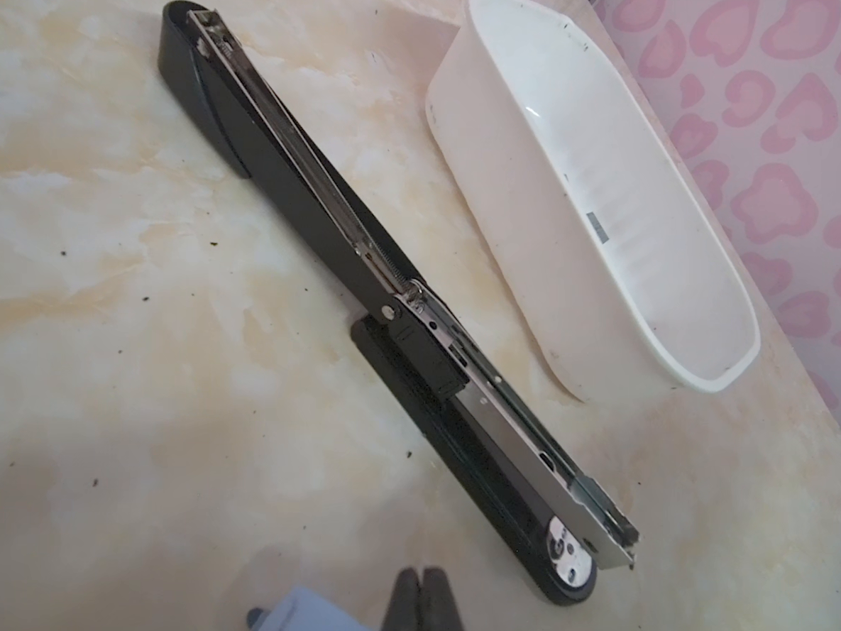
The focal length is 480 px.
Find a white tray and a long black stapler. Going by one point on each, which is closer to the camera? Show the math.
White tray: pixel (603, 169), depth ~ 36.8 cm
Long black stapler: pixel (404, 322), depth ~ 19.2 cm
Compare the depths: 19.2 < 36.8
Closer to the camera: long black stapler
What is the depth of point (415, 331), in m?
0.191
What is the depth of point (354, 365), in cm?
19.9
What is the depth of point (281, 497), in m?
0.161
